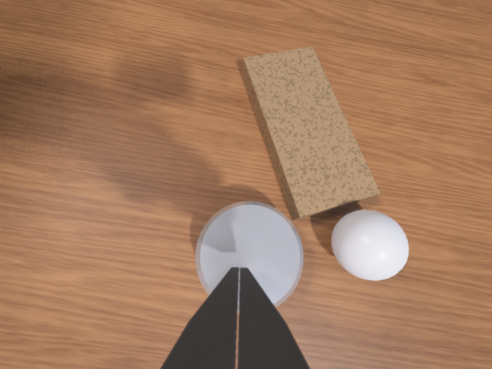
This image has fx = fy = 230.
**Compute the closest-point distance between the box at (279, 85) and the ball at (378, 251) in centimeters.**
about 0.9 cm

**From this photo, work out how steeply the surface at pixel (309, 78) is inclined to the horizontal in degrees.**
about 0 degrees

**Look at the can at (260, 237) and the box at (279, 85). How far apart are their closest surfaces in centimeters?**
about 1.1 cm

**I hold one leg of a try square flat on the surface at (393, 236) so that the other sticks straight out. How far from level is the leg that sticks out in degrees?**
about 79 degrees

